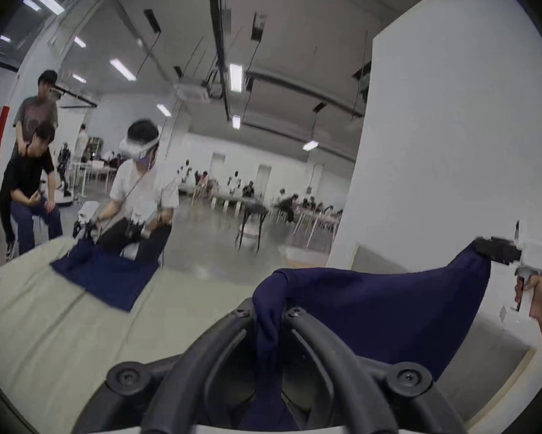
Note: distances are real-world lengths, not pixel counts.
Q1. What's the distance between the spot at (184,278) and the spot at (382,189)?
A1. 135.9 cm

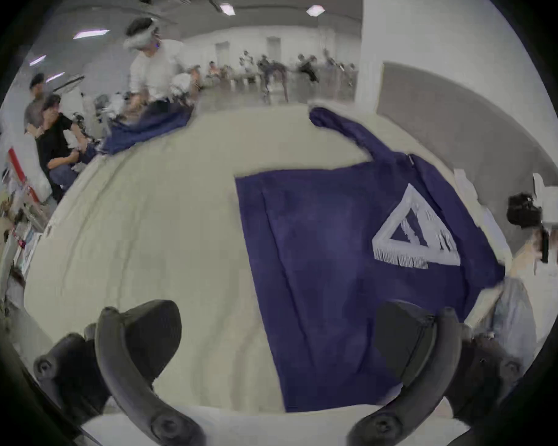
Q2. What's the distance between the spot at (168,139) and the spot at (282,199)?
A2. 63.5 cm

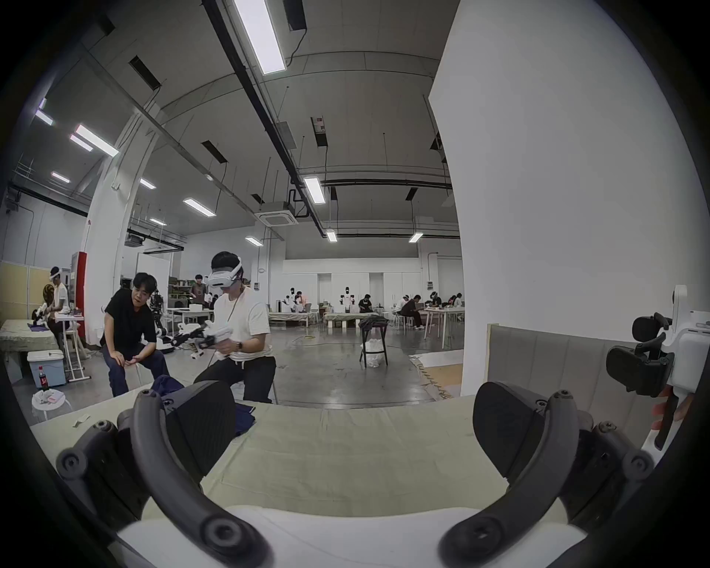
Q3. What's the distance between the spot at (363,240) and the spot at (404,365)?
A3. 718.5 cm

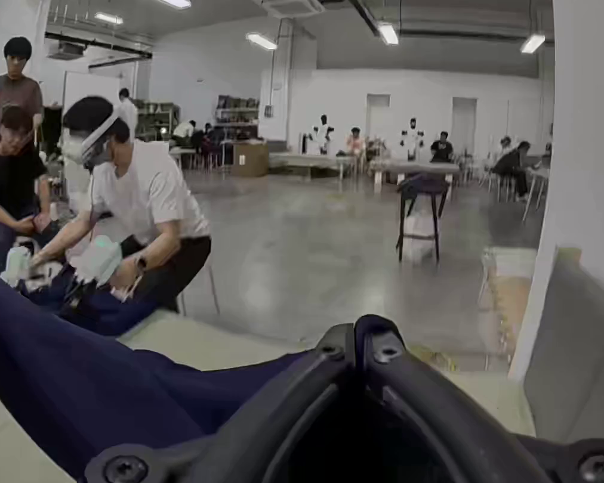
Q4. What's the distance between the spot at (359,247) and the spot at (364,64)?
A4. 663.5 cm

